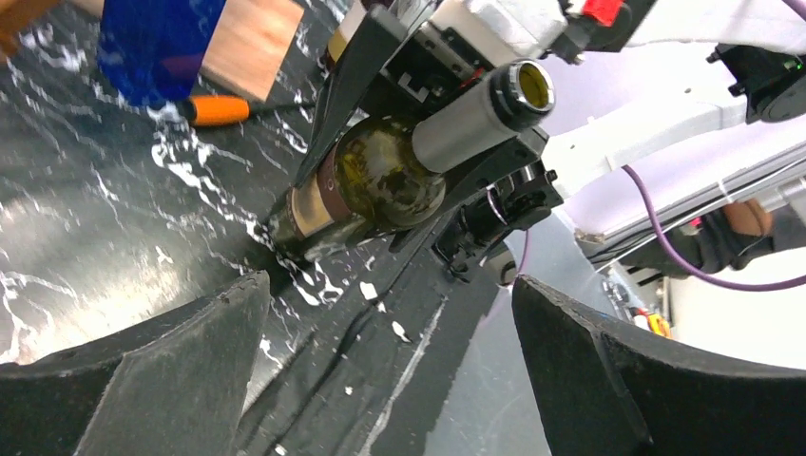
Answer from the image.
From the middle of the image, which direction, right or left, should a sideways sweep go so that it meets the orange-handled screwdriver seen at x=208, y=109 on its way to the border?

left

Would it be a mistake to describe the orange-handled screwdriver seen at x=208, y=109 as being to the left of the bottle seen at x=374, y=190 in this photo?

no

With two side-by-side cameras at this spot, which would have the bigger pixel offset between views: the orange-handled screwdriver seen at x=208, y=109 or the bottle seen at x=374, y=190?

the bottle

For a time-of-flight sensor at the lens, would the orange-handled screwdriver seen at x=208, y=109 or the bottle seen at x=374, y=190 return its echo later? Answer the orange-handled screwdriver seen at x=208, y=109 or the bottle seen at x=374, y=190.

the orange-handled screwdriver

